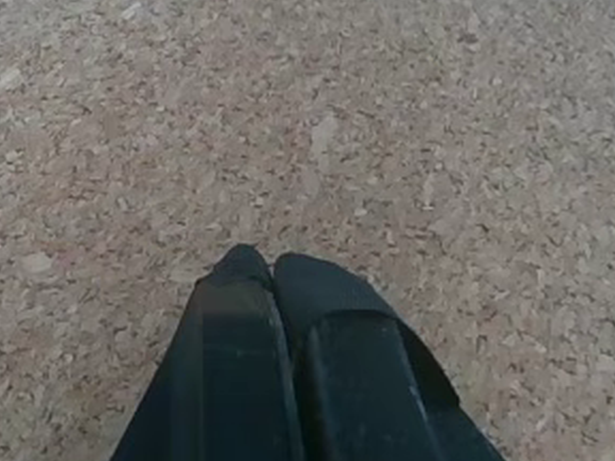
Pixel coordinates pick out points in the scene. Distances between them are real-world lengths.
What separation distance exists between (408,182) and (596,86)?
40mm

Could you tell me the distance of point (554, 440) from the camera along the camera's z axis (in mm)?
101

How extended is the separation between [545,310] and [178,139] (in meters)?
0.055

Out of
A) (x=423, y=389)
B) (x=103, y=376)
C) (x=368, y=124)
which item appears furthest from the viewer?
(x=368, y=124)

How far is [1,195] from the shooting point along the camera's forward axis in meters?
0.112

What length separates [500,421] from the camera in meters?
0.101

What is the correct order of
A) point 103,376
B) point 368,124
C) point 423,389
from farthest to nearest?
point 368,124 > point 103,376 > point 423,389

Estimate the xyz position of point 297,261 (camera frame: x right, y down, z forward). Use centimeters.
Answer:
(-0.1, 0.4, 10.2)

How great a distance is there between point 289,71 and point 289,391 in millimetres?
74

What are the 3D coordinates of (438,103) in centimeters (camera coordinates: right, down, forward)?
(2.0, -2.0, 13.4)

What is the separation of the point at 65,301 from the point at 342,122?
1.99 inches

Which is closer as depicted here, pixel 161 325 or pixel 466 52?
pixel 161 325

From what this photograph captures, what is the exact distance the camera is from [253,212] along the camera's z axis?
11.5 cm

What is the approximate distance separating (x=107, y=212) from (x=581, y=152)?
0.071 m

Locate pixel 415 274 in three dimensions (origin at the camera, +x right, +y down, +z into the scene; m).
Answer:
(0.014, 0.006, 0.113)

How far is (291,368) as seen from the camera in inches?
2.97

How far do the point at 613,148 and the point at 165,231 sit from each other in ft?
0.226

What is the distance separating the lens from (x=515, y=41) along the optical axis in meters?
0.145

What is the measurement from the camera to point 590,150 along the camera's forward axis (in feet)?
0.430

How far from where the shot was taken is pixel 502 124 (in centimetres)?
13.2

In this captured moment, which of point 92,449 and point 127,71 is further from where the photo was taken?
point 127,71

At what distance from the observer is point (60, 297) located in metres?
0.103

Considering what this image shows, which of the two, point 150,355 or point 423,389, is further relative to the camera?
point 150,355
